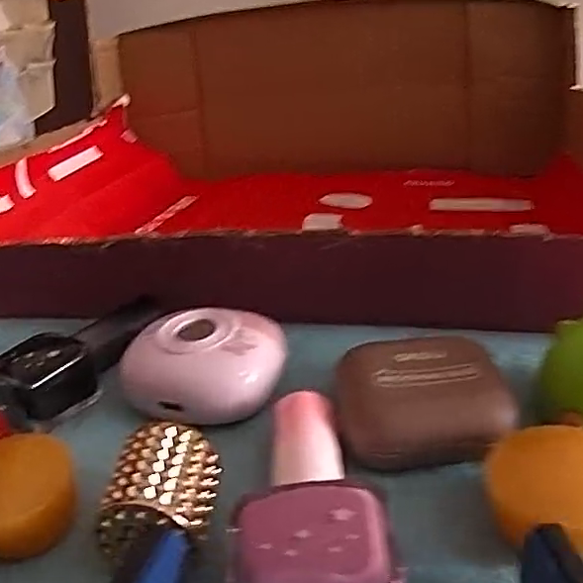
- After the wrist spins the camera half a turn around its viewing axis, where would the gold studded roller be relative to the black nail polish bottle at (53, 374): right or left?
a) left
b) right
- a
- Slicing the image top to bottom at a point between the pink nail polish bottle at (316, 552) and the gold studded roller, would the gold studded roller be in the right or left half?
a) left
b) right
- a
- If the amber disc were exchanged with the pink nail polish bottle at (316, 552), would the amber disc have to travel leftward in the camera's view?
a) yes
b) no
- b
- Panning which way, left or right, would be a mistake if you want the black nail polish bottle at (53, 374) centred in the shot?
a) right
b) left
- a
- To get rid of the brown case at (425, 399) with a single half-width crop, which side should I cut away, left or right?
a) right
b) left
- a
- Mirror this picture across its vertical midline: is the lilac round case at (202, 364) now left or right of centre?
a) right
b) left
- a
